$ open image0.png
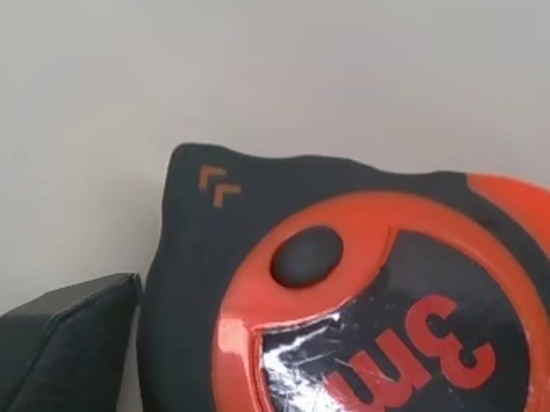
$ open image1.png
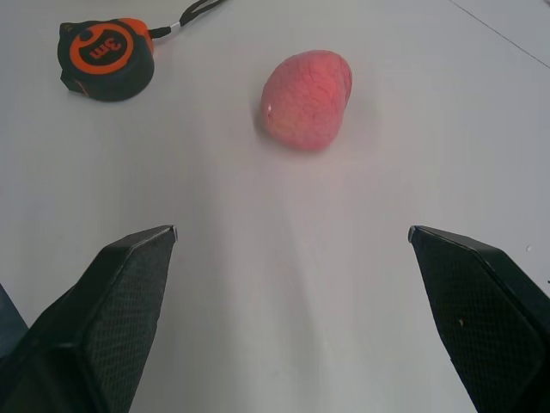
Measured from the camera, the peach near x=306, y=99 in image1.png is 0.201m away.
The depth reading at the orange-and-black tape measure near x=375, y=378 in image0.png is 0.075m.
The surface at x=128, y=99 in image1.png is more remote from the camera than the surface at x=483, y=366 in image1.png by 0.182m.
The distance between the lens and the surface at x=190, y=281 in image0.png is 0.082m.
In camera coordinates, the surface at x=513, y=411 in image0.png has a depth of 0.074m.
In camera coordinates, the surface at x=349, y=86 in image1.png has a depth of 0.208m.
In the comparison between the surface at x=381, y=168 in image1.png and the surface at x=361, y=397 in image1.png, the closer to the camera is the surface at x=361, y=397 in image1.png.
